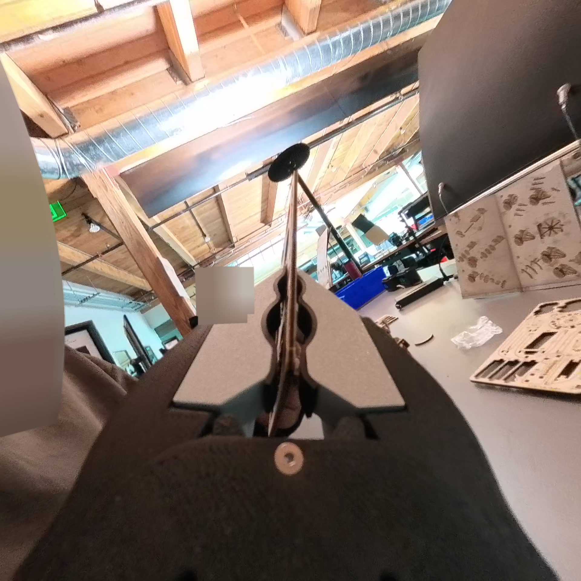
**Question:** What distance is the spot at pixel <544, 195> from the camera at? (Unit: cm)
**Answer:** 33.4 cm.

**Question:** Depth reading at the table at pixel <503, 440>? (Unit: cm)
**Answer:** 19.1 cm.

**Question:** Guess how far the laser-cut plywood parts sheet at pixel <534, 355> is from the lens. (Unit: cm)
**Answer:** 24.4 cm.

